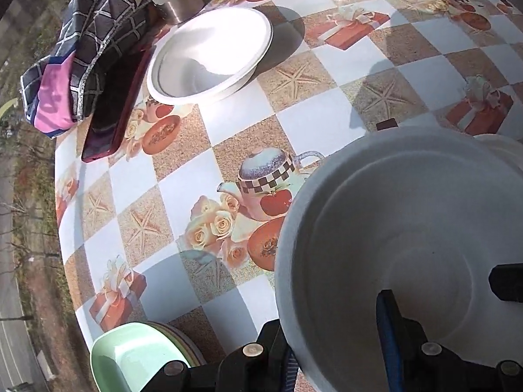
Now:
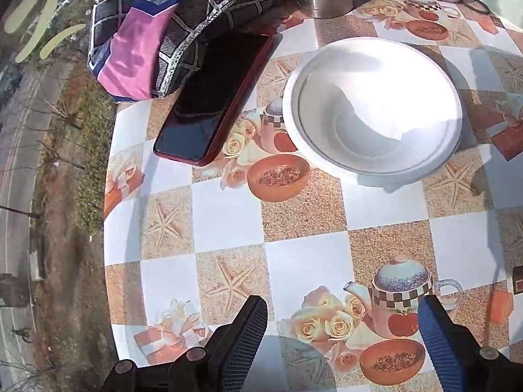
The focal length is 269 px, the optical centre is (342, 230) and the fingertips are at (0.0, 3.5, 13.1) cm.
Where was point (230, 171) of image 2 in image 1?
[131, 147]
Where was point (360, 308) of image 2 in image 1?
[233, 202]
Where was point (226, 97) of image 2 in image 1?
[122, 101]
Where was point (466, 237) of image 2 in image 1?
[315, 114]
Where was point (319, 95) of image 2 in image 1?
[177, 68]
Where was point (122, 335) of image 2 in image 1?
[82, 316]
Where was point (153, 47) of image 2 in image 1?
[66, 84]
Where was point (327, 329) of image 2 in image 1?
[213, 230]
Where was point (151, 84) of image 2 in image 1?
[70, 112]
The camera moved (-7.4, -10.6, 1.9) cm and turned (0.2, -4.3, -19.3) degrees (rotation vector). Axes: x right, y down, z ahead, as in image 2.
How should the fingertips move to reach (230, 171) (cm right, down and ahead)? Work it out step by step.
In image 1: (131, 147)
Lens distortion: too large to triangulate
Estimated depth ≈ 20.8 cm
Right of the camera ≈ -9.4 cm
Down from the camera ≈ -4.9 cm
From the fingertips = (right, down, depth) - fingertips = (-9.4, -4.9, 20.8) - (0.0, 3.5, 13.1) = (-9.4, -8.4, 7.7) cm
Between the fingers? no
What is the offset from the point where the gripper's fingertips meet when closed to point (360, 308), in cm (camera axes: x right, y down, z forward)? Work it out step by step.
In image 1: (233, 202)
Lens distortion: small
Corrected for the turn = (233, 202) rotated by (-0.2, 4.3, 19.3) degrees = (270, 173)
Parallax in y = 173 - 308 = -135 px
Pixels from centre = 173 - 230 = -57 px
Depth = (focal length * move down - pixels from centre * move ahead) / parallax = (269 * (-10.6) - (-57) * 1.9) / (-135) = (-2851.4 - (-108.3)) / (-135) = -2743.1 / (-135) = 20.3 cm
Right of the camera ≈ 1.4 cm
Down from the camera ≈ 6.1 cm
From the fingertips = (right, down, depth) - fingertips = (1.4, 6.1, 20.3) - (0.0, 3.5, 13.1) = (1.4, 2.6, 7.2) cm
Between the fingers? no
